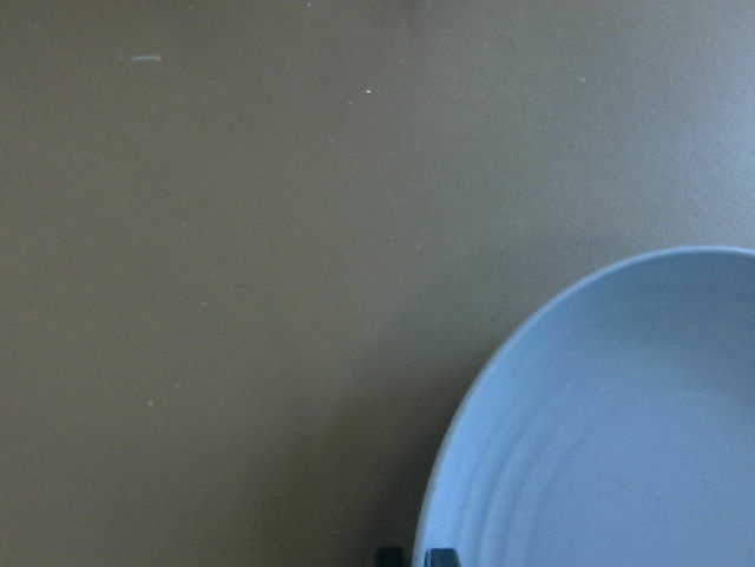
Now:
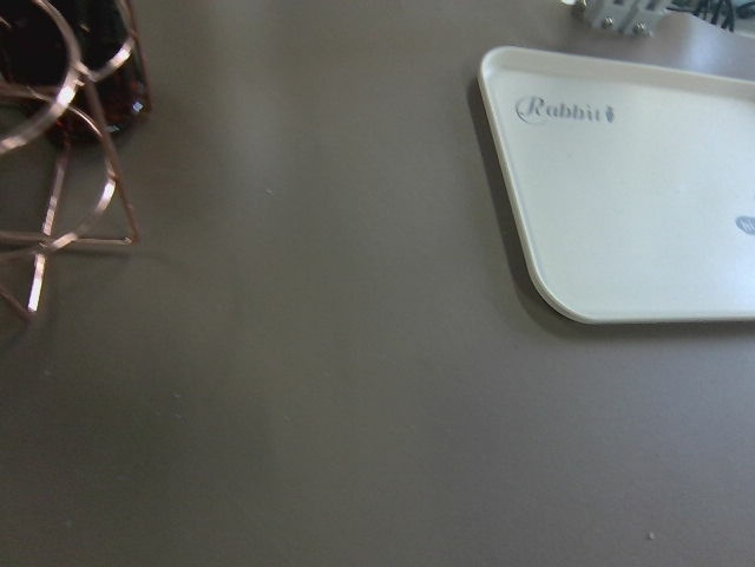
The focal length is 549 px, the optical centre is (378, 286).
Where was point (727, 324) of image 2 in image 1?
out of view
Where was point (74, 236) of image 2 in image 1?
out of view
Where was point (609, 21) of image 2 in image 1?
out of view
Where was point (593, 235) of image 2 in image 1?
out of view
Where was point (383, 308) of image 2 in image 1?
out of view
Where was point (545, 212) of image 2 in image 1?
out of view
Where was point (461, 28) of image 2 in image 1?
out of view
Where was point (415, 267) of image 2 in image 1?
out of view
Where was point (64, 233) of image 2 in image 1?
out of view
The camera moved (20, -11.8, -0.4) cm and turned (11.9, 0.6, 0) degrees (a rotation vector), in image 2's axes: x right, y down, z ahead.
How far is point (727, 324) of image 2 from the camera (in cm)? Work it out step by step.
In image 1: out of view, so can't triangulate
Depth ≈ 36.7 cm
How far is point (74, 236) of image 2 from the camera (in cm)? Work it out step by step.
In image 1: out of view, so can't triangulate
Depth ≈ 28.2 cm
